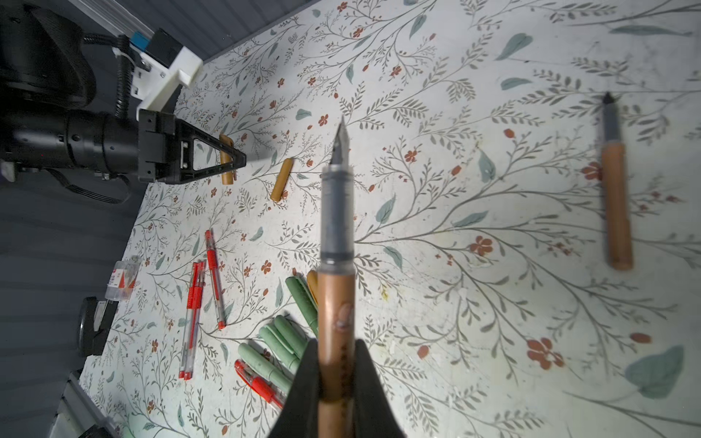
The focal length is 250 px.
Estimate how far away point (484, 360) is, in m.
0.18
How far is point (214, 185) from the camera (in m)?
0.44
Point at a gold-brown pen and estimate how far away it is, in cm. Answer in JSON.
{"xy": [337, 268], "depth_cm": 7.6}
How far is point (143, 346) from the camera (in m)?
0.41
